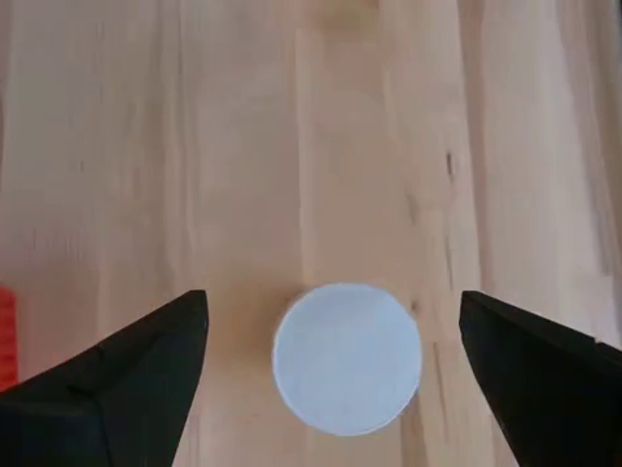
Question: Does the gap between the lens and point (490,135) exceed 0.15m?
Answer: yep

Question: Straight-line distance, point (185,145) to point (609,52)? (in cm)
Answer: 23.5cm

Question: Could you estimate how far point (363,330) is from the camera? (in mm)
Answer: 124mm

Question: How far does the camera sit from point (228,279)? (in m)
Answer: 0.191m

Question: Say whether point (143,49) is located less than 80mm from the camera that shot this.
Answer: nope

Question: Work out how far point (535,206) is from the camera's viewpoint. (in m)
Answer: 0.216m

